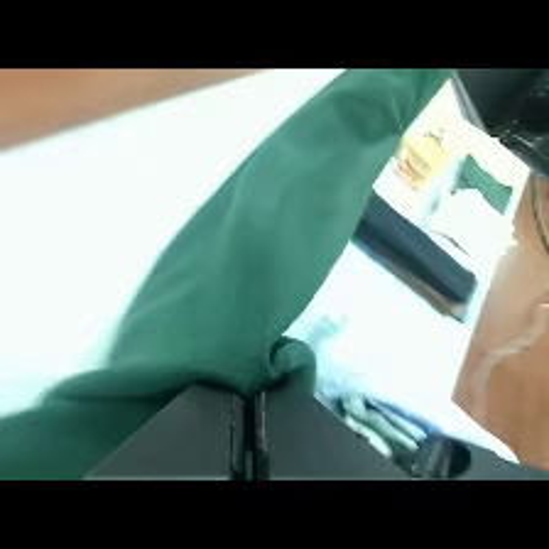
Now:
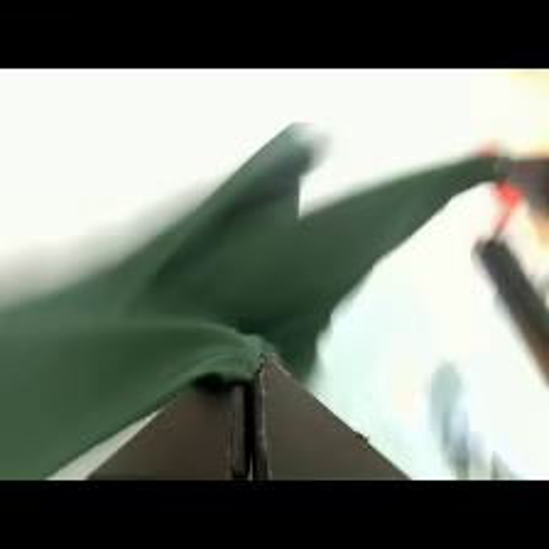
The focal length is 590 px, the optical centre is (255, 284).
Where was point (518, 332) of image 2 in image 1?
[398, 267]
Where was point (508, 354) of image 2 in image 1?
[389, 292]
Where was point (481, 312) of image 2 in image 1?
[354, 262]
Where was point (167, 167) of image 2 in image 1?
out of view
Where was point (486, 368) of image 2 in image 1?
[364, 314]
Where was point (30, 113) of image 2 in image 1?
out of view
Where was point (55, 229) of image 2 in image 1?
out of view
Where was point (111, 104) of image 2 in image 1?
out of view
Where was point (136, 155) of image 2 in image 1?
out of view
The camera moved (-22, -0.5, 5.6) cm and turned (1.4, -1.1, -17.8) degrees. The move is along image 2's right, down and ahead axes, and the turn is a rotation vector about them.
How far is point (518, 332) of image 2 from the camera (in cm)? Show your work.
In image 1: (398, 267)
Lens distortion: small
Corrected for the turn = (398, 267) rotated by (-1.4, 1.1, 17.8) degrees = (406, 328)
Parallax in x = 406 - 518 = -112 px
Pixels from centre = 406 - 255 = 151 px
Depth = (focal length * move right - pixels from centre * move ahead) / parallax = (590 * (-22) - 151 * 5.6) / (-112) = (-12980 - 845.6) / (-112) = -13825.6 / (-112) = 123.4 cm
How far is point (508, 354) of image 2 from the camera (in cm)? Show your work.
In image 1: (389, 292)
Lens distortion: small
Corrected for the turn = (389, 292) rotated by (-1.4, 1.1, 17.8) degrees = (390, 349)
Parallax in x = 390 - 508 = -118 px
Pixels from centre = 390 - 255 = 135 px
Depth = (focal length * move right - pixels from centre * move ahead) / parallax = (590 * (-22) - 135 * 5.6) / (-118) = (-12980 - 756) / (-118) = -13736 / (-118) = 116.4 cm
